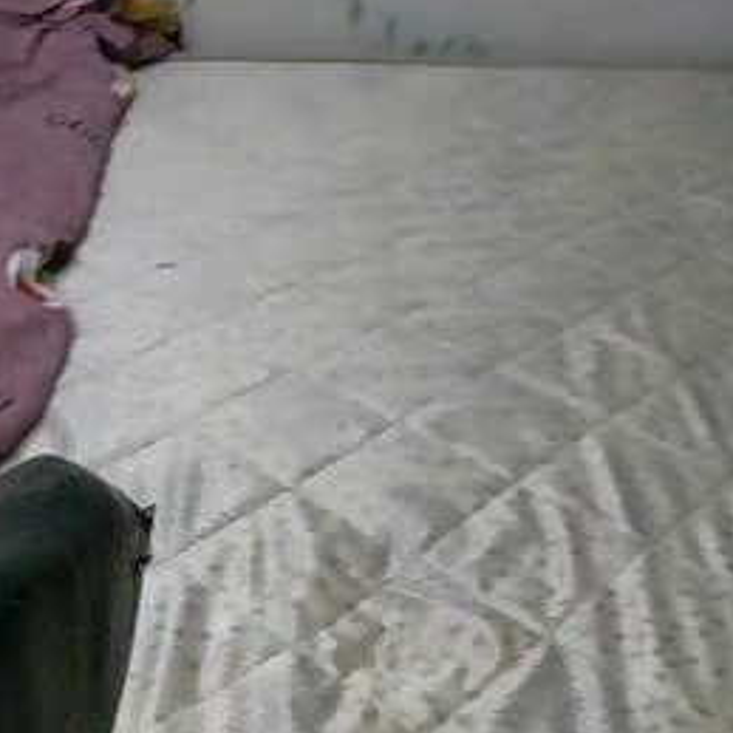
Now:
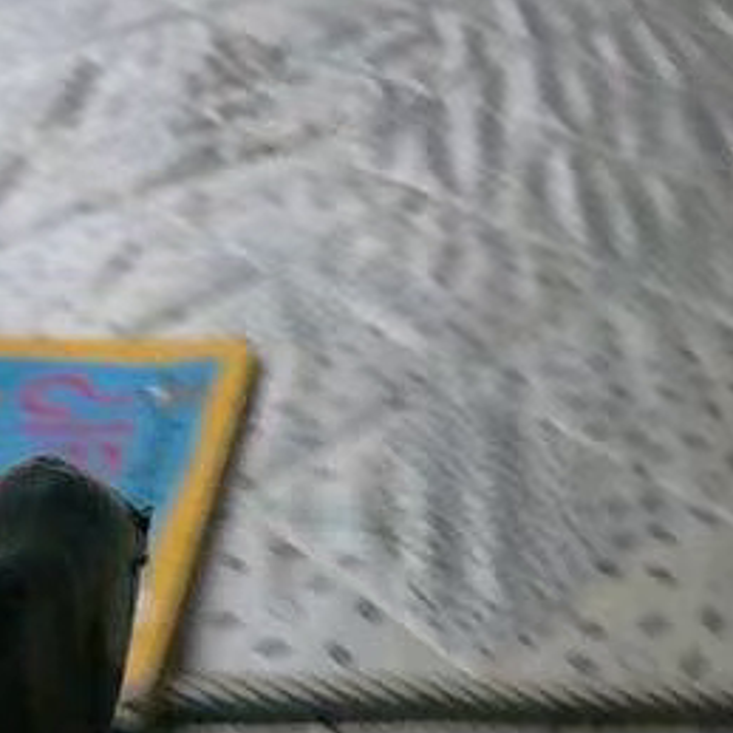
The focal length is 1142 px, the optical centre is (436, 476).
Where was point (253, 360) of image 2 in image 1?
out of view
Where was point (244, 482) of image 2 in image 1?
out of view
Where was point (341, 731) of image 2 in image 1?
out of view
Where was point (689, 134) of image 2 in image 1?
out of view
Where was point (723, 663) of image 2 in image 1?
out of view
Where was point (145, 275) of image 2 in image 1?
out of view
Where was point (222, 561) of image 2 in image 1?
out of view
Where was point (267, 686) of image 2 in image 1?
out of view
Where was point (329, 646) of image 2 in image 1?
out of view
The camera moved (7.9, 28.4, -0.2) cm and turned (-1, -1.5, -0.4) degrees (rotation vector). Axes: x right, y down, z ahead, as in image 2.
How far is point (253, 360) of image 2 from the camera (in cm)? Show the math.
Same point in image 1: out of view, so can't triangulate
Estimated depth ≈ 41.3 cm
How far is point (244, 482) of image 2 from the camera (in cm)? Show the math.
Same point in image 1: out of view, so can't triangulate
Estimated depth ≈ 36.2 cm
